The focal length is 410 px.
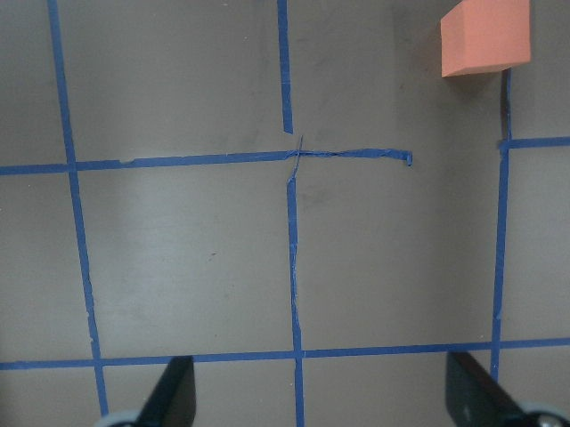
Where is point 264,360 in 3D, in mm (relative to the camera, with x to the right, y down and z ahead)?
(-26, 176, 500)

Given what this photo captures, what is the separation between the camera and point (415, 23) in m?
0.434

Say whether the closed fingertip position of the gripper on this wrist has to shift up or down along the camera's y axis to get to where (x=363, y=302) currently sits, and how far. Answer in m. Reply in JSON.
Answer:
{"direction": "down", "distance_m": 0.045}

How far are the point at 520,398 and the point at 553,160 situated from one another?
290 mm

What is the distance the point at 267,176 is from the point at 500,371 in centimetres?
36.6

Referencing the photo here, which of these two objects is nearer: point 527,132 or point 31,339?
point 527,132

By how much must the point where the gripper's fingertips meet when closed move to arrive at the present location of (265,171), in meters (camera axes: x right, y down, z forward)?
(-0.035, -0.107, 0.301)

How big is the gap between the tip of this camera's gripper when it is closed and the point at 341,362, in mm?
364

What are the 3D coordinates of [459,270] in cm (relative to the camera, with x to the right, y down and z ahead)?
(20.0, 6.5, 47.9)

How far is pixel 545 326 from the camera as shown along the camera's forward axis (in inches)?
19.26

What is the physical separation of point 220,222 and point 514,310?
14.17 inches

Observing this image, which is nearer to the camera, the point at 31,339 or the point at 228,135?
the point at 228,135

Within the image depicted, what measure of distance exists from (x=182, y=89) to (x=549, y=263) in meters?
0.460

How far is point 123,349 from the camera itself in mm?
499

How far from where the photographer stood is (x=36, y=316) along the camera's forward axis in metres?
0.493

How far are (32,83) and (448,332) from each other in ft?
1.804

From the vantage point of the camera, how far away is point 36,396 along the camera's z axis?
511 mm

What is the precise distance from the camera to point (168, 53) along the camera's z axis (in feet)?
1.448

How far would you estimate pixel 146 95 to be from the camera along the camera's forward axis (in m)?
0.449

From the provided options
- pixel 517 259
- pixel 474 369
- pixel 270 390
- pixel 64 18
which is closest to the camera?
pixel 474 369

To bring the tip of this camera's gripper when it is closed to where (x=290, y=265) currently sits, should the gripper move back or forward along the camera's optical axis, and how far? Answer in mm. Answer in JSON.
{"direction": "forward", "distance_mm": 320}

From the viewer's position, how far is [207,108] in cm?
45.1

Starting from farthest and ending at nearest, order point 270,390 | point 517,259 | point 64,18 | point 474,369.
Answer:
1. point 270,390
2. point 517,259
3. point 64,18
4. point 474,369

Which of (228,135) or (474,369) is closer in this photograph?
(474,369)

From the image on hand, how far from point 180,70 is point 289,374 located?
373 mm

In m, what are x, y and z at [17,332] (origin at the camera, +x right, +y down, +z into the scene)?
(-0.325, 0.142, 0.497)

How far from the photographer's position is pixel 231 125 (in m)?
0.454
